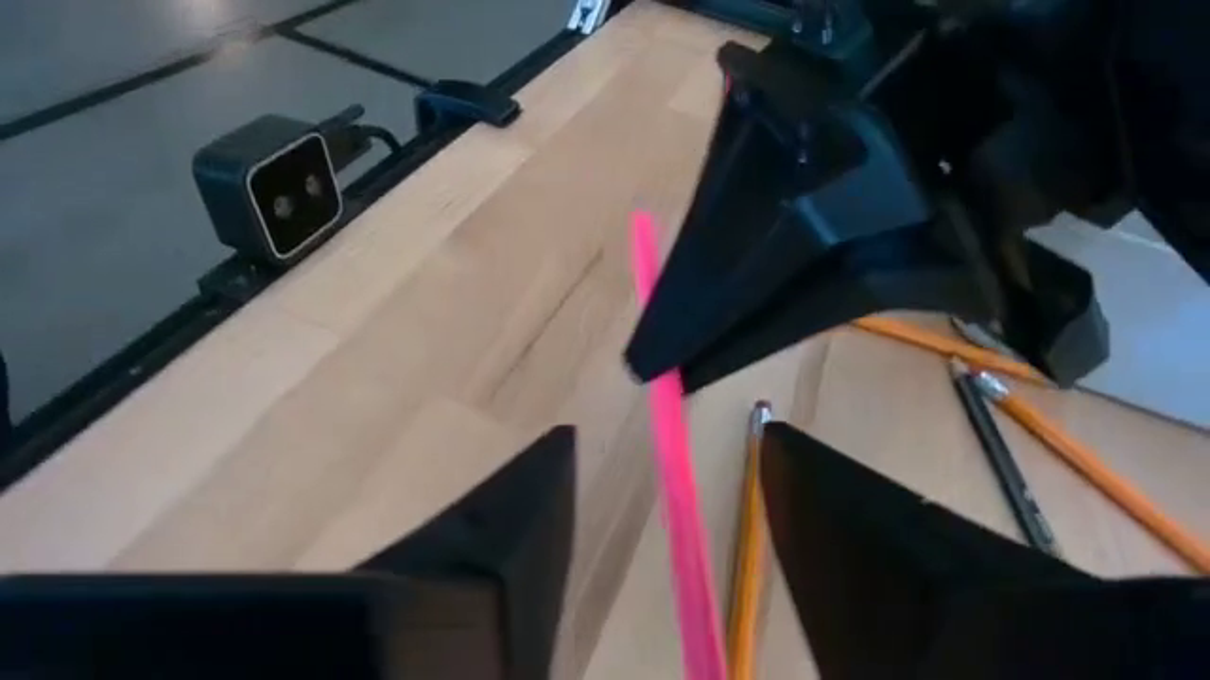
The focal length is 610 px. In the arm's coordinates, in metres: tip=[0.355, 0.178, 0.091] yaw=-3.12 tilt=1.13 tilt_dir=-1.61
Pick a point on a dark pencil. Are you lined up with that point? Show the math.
Dark pencil: at (1027, 512)
Going straight down, the gripper lands at: (599, 645)
Error right in the picture ≈ 0.165 m
Error up in the picture ≈ 0.054 m
Picture right, in the arm's axes = (cos(yaw), sin(yaw)) = (cos(-3.12), sin(-3.12)) = (-1.000, -0.022)
Picture up, in the arm's axes = (-sin(yaw), cos(yaw)) = (0.022, -1.000)
Move = error right × picture right + error up × picture up = 0.165 × (-1.000, -0.022) + 0.054 × (0.022, -1.000) = (-0.164, -0.058) m
New position = tip + move = (0.355, 0.178) + (-0.164, -0.058) = (0.191, 0.120) m
Length of the move = √((-0.164)² + (-0.058)²) = 0.174 m
Lined up (within 0.02 m)? 0.174 ≥ 0.02, so no
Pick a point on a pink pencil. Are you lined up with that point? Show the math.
Pink pencil: at (666, 397)
Going straight down, the gripper lands at: (599, 645)
Error right in the picture ≈ 0.008 m
Error up in the picture ≈ 0.036 m
Picture right, in the arm's axes = (cos(yaw), sin(yaw)) = (cos(-3.12), sin(-3.12)) = (-1.000, -0.022)
Picture up, in the arm's axes = (-sin(yaw), cos(yaw)) = (0.022, -1.000)
Move = error right × picture right + error up × picture up = 0.008 × (-1.000, -0.022) + 0.036 × (0.022, -1.000) = (-0.007, -0.036) m
New position = tip + move = (0.355, 0.178) + (-0.007, -0.036) = (0.348, 0.142) m
Length of the move = √((-0.007)² + (-0.036)²) = 0.037 m
Lined up (within 0.02 m)? 0.037 ≥ 0.02, so no
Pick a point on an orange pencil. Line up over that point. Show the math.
Orange pencil: at (1072, 452)
Going straight down, the gripper lands at: (599, 645)
Error right in the picture ≈ 0.202 m
Error up in the picture ≈ 0.085 m
Picture right, in the arm's axes = (cos(yaw), sin(yaw)) = (cos(-3.12), sin(-3.12)) = (-1.000, -0.022)
Picture up, in the arm's axes = (-sin(yaw), cos(yaw)) = (0.022, -1.000)
Move = error right × picture right + error up × picture up = 0.202 × (-1.000, -0.022) + 0.085 × (0.022, -1.000) = (-0.200, -0.089) m
New position = tip + move = (0.355, 0.178) + (-0.200, -0.089) = (0.155, 0.089) m
Length of the move = √((-0.200)² + (-0.089)²) = 0.219 m
Lined up before the move (within 0.02 m)? 0.219 ≥ 0.02, so no
